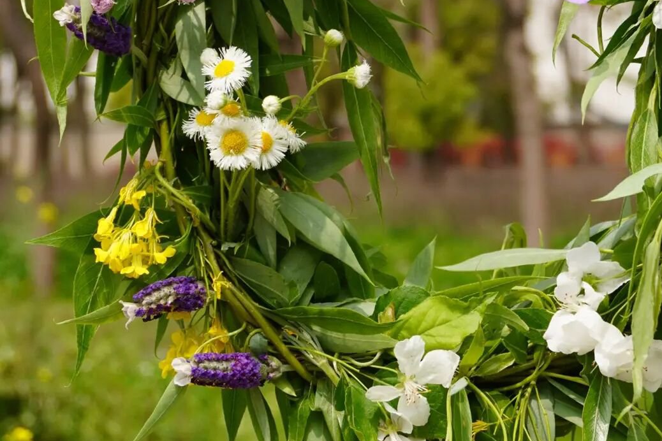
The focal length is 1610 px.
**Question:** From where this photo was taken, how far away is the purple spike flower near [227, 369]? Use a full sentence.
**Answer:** The purple spike flower near [227, 369] lies at roughly 55.2cm from the camera.

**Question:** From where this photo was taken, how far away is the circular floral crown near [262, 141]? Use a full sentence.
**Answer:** The circular floral crown near [262, 141] lies at roughly 57.2cm from the camera.

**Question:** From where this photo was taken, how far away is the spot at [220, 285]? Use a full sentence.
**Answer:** The spot at [220, 285] lies at roughly 57.1cm from the camera.

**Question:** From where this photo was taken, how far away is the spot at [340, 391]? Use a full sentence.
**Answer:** The spot at [340, 391] lies at roughly 57.8cm from the camera.

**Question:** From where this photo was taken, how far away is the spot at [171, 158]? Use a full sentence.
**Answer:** The spot at [171, 158] lies at roughly 58.3cm from the camera.

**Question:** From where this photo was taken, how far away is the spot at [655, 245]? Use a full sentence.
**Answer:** The spot at [655, 245] lies at roughly 52.3cm from the camera.

